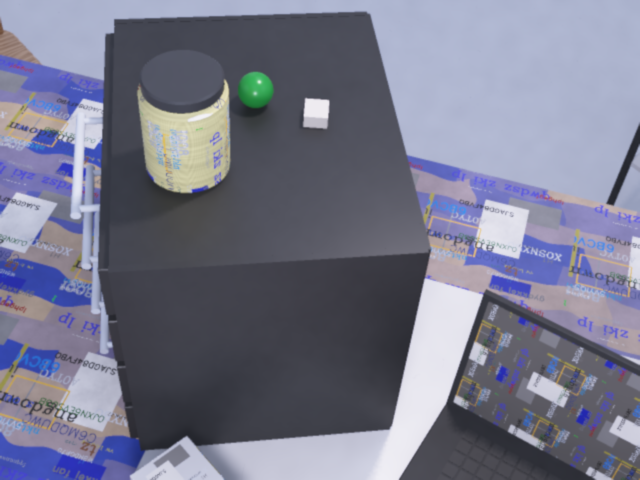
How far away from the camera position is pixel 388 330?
105.2 cm

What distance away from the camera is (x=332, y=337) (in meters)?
1.049

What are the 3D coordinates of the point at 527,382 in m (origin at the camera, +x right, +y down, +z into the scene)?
(0.248, 0.170, 1.142)

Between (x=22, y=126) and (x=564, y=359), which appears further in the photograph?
(x=22, y=126)

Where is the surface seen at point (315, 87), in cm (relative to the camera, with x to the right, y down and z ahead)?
(-0.5, -17.7, 111.1)

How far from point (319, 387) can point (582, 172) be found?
1.761 metres

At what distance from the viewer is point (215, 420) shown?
1153mm

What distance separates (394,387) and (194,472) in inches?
10.04

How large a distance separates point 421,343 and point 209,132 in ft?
1.699

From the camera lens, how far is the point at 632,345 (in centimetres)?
133.3

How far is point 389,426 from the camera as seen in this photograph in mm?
1218

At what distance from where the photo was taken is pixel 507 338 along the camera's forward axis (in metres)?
1.119

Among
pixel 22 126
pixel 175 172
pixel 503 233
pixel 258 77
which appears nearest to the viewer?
pixel 175 172

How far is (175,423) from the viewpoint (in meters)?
1.147

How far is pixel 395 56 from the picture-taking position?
117.09 inches

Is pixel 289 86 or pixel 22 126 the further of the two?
pixel 22 126

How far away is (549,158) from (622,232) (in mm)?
1274
